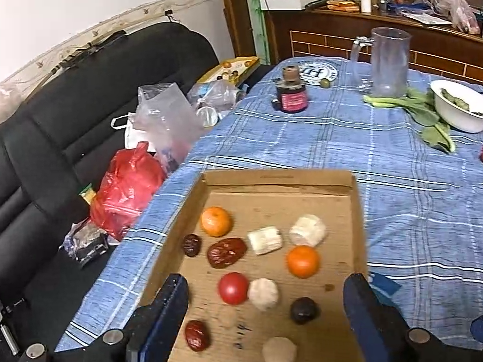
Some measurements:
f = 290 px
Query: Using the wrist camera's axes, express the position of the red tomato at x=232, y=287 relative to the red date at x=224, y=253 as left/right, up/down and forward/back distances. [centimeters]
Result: Right by 1.2 cm, down by 2.7 cm, back by 3.4 cm.
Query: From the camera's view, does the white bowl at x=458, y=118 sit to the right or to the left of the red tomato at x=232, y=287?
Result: Right.
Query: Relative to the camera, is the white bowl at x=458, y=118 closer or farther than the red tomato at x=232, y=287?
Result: Farther.
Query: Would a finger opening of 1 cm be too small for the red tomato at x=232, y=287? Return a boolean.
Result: True
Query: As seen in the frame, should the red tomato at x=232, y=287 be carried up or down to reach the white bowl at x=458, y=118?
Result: Up.
